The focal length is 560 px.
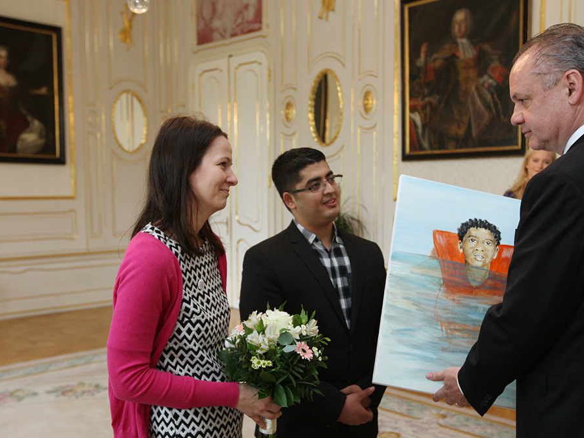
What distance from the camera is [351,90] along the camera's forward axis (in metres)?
6.77

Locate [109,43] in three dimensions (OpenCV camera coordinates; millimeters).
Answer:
(-2862, -2760, 8955)

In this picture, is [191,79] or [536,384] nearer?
[536,384]

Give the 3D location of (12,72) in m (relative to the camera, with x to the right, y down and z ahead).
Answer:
(-3.88, -2.04, 8.02)

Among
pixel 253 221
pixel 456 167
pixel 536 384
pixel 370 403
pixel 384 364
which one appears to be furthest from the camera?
pixel 253 221

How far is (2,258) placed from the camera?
313 inches

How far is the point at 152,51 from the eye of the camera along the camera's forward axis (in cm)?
938

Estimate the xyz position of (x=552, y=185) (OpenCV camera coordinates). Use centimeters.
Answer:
(64, -8, 134)

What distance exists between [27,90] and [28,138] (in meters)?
0.67

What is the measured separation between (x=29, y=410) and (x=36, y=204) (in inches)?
178

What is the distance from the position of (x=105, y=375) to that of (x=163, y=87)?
550 centimetres

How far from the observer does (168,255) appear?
1667 millimetres

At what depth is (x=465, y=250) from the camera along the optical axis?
73.2 inches

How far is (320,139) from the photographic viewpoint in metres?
7.16

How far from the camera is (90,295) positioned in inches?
344

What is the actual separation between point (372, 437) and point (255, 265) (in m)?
0.85

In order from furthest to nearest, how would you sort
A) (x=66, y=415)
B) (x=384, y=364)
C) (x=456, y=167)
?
(x=456, y=167)
(x=66, y=415)
(x=384, y=364)

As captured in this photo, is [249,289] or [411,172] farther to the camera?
[411,172]

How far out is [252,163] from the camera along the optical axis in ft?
26.7

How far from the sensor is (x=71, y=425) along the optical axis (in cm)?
419

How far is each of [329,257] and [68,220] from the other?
7241 mm

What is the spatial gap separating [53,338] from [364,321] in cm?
563

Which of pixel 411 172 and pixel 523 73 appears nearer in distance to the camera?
pixel 523 73
